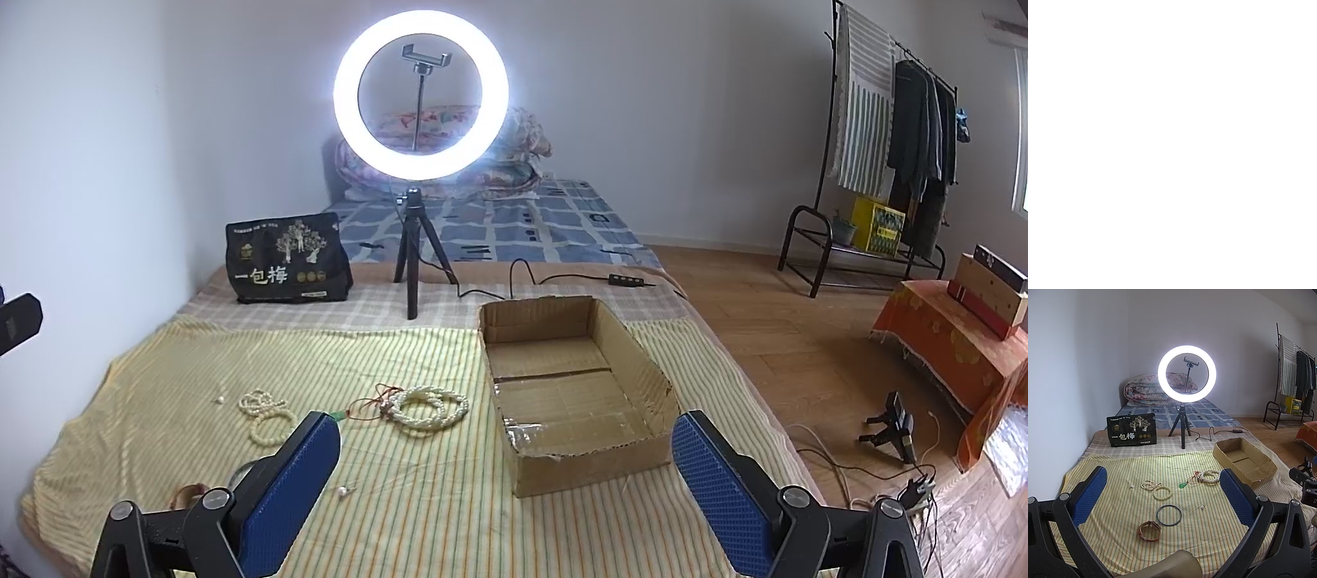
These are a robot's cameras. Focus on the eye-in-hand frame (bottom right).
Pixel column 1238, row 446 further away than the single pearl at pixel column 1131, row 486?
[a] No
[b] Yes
[b]
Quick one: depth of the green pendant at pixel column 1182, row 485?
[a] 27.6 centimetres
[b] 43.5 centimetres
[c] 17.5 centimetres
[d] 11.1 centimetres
[b]
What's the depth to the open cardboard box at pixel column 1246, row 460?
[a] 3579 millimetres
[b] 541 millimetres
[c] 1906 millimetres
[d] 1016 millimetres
[b]
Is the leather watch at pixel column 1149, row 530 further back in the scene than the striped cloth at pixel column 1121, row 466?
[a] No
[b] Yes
[a]
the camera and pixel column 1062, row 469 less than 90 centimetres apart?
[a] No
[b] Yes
[b]
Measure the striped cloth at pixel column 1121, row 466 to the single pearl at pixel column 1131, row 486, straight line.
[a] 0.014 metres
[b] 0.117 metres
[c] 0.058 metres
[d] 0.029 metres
[b]
